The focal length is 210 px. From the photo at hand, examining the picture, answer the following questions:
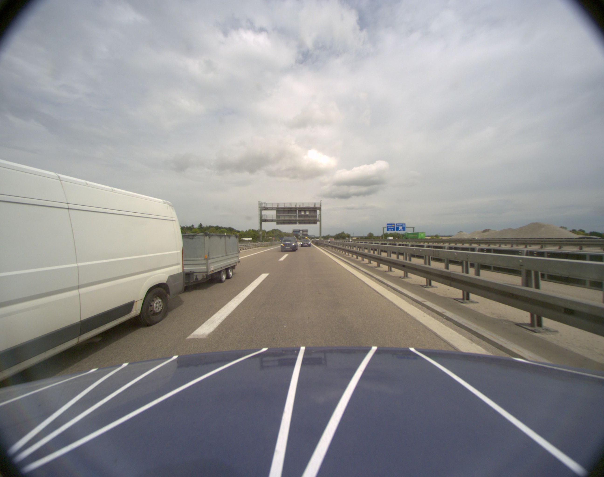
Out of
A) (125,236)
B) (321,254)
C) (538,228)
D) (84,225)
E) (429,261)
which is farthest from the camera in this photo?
(538,228)

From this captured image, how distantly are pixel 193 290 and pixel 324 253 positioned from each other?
17.2 metres

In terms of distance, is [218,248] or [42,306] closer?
[42,306]

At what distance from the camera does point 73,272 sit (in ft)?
8.46

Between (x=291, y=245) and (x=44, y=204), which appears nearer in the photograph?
(x=44, y=204)

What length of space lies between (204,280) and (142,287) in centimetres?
277

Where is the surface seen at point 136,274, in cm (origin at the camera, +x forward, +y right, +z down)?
(352, -277, 56)

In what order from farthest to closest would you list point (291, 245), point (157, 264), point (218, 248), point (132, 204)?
1. point (291, 245)
2. point (218, 248)
3. point (157, 264)
4. point (132, 204)

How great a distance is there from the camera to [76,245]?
265 cm

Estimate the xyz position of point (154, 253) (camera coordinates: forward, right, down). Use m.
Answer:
(3.99, -2.79, 0.25)

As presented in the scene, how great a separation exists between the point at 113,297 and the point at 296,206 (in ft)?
167

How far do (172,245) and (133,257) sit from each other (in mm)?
1078

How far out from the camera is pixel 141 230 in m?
3.76

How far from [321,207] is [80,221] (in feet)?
166

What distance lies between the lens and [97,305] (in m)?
2.84

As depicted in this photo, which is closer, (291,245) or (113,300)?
(113,300)

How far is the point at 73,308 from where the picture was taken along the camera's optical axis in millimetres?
2554

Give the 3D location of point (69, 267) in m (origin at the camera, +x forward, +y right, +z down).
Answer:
(2.54, -2.80, 0.32)

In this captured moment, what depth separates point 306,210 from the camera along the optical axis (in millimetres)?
52909

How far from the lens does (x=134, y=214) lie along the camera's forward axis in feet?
12.0

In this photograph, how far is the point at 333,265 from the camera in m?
12.8

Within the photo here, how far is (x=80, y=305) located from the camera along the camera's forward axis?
263 centimetres

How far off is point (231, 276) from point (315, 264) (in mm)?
6013
